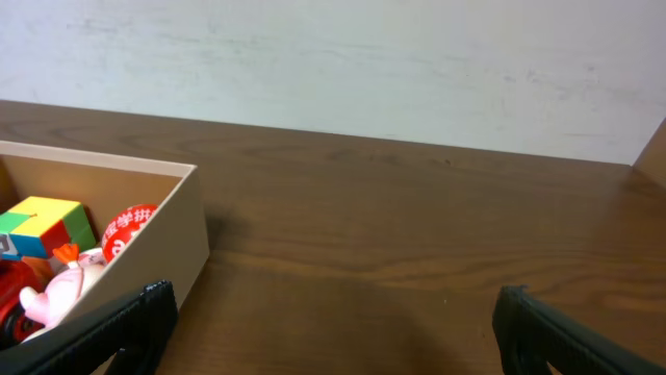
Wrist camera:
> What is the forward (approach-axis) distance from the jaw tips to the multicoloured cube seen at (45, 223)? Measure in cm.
~17.0 cm
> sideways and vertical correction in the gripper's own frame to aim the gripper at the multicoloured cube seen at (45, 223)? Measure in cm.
24.2 cm to the left; 7.5 cm down
